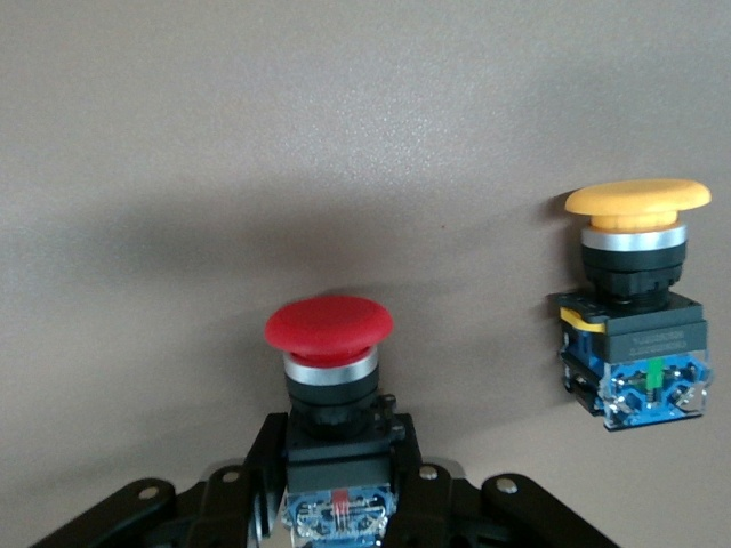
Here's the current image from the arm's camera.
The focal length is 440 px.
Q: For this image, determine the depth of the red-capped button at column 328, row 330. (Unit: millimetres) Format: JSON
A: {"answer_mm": 123}
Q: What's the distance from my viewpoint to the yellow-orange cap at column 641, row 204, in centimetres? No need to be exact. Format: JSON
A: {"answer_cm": 12}
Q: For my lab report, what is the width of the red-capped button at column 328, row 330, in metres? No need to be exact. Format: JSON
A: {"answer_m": 0.04}
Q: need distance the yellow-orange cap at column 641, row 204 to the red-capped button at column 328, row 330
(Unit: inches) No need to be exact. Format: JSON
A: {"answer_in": 4}
